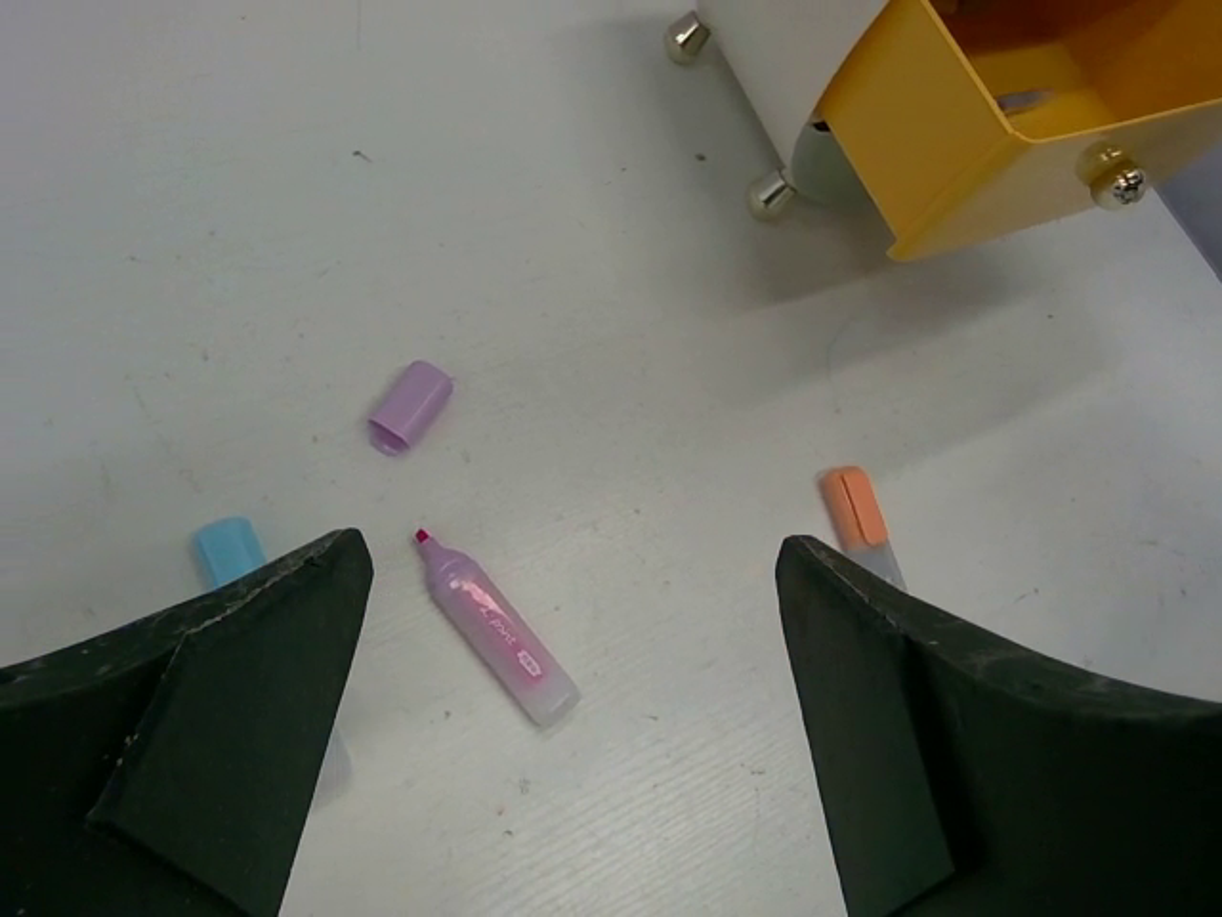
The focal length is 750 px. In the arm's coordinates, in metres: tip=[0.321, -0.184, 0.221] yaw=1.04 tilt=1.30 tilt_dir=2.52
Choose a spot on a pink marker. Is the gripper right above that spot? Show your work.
Pink marker: pixel (503, 629)
Going straight down, the gripper lands at: (448, 676)
Error right in the image ≈ 0.020 m
Error up in the image ≈ 0.020 m
Image right, in the arm's axes = (cos(yaw), sin(yaw)) = (cos(1.04), sin(1.04)) = (0.506, 0.862)
Image up, in the arm's axes = (-sin(yaw), cos(yaw)) = (-0.862, 0.506)
Move = error right × image right + error up × image up = 0.020 × (0.506, 0.862) + 0.020 × (-0.862, 0.506) = (-0.007, 0.027) m
Goal = tip + move = (0.321, -0.184) + (-0.007, 0.027) = (0.314, -0.157) m
Length of the move = √((-0.007)² + 0.027²) = 0.028 m
Lined up (within 0.02 m)? 0.028 ≥ 0.02, so no
